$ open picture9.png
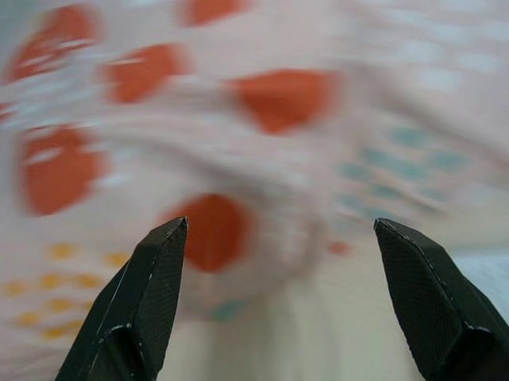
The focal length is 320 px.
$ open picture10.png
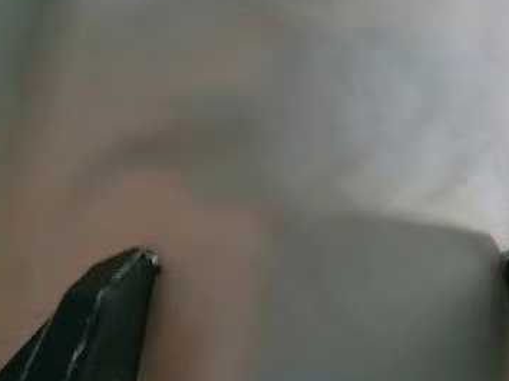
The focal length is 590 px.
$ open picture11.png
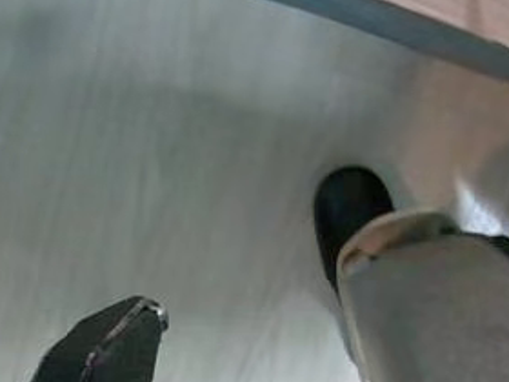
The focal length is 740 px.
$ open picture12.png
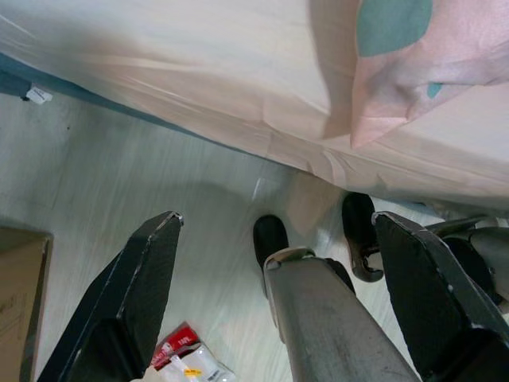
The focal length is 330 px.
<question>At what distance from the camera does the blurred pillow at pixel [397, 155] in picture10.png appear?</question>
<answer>10.8cm.</answer>
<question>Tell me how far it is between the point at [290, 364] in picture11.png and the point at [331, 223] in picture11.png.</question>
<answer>14.3cm.</answer>
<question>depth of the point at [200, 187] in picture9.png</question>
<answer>20.8cm.</answer>
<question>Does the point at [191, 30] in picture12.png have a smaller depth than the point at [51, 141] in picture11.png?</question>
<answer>Yes.</answer>
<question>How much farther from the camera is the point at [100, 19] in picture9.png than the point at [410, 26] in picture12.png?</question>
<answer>9.1cm.</answer>
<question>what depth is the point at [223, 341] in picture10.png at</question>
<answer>9.7cm.</answer>
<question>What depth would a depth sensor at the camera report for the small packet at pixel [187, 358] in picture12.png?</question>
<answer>67.4cm.</answer>
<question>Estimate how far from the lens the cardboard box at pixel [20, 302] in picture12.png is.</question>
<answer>59.1cm.</answer>
